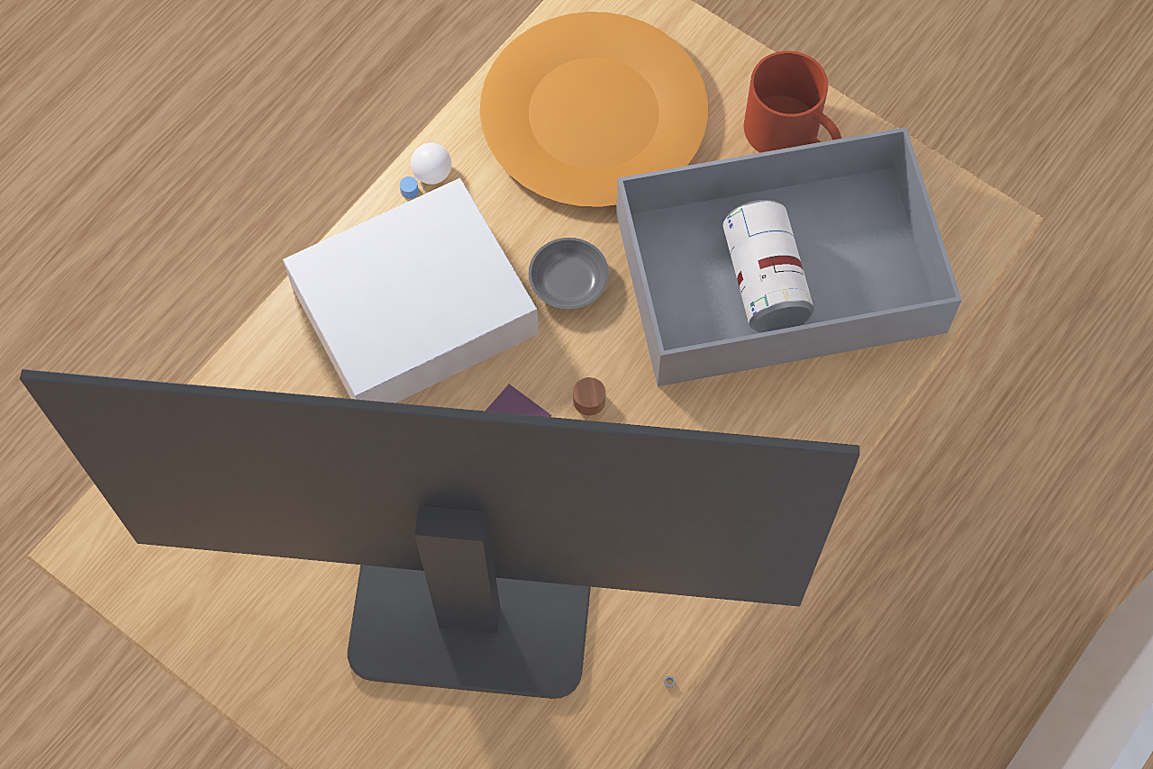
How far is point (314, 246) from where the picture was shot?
5.827ft

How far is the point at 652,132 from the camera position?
6.205ft

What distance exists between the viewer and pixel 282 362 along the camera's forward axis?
1.789 meters

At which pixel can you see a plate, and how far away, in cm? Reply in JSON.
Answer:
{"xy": [592, 105], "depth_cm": 190.5}

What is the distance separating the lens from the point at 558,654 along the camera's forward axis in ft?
5.441

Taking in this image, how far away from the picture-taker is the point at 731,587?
5.094 ft

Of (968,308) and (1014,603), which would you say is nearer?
(968,308)

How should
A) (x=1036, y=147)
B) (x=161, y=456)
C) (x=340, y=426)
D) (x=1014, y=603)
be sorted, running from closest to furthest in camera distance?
(x=340, y=426) → (x=161, y=456) → (x=1014, y=603) → (x=1036, y=147)

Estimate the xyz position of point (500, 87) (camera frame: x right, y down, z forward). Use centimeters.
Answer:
(-8.1, -31.7, 190.4)

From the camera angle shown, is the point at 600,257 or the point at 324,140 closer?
the point at 600,257

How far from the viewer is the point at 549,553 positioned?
4.972 feet

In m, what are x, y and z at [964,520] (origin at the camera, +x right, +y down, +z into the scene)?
(0.566, 0.199, 2.600)

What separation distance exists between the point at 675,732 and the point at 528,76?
1.007 m

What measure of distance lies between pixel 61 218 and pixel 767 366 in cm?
144.9

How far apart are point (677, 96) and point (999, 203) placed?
0.356m

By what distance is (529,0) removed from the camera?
296.8 cm

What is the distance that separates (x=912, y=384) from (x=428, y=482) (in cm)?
60.4

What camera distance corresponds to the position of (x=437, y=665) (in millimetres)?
1654

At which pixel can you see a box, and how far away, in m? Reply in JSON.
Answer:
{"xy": [413, 295], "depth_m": 1.754}
